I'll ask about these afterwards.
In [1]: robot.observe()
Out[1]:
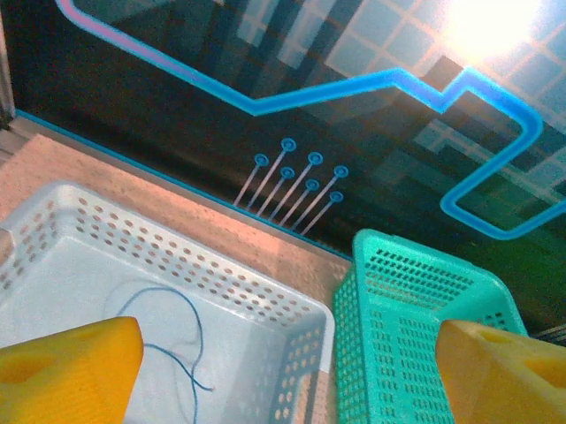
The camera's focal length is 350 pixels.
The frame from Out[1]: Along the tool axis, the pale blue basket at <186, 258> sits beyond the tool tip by 0.211 m.
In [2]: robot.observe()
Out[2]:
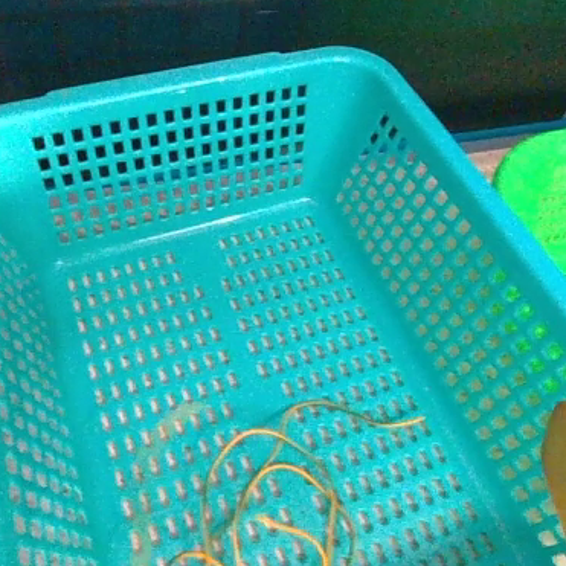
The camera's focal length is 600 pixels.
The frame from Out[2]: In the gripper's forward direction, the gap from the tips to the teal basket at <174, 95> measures 0.261 m.
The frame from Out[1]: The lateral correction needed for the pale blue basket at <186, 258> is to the left.
